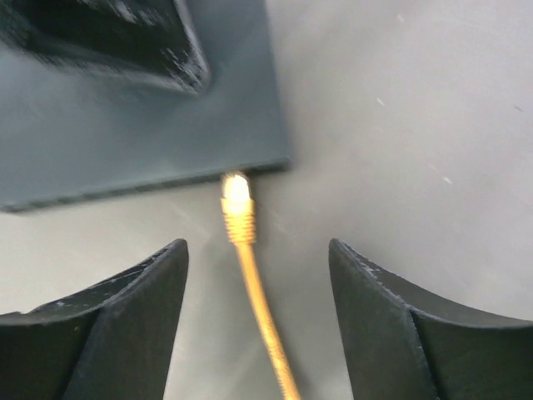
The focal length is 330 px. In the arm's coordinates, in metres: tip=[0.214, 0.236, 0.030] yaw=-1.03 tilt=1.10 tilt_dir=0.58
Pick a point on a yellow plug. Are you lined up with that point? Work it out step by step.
Yellow plug: pixel (237, 203)
Spot straight below the gripper: (261, 251)
Offset right in the picture ~ -0.011 m
Offset up in the picture ~ 0.023 m
Picture right, in the arm's axes = (cos(yaw), sin(yaw)) = (cos(-1.03), sin(-1.03)) = (0.515, -0.857)
Picture up, in the arm's axes = (-sin(yaw), cos(yaw)) = (0.857, 0.515)
Move = offset right * picture right + offset up * picture up = -0.011 * (0.515, -0.857) + 0.023 * (0.857, 0.515) = (0.014, 0.021) m
Goal = tip + move = (0.214, 0.236) + (0.014, 0.021) = (0.228, 0.257) m
Distance to move = sqrt(0.014**2 + 0.021**2) = 0.025 m
Lined up (within 0.02 m)? 0.025 >= 0.02, so no
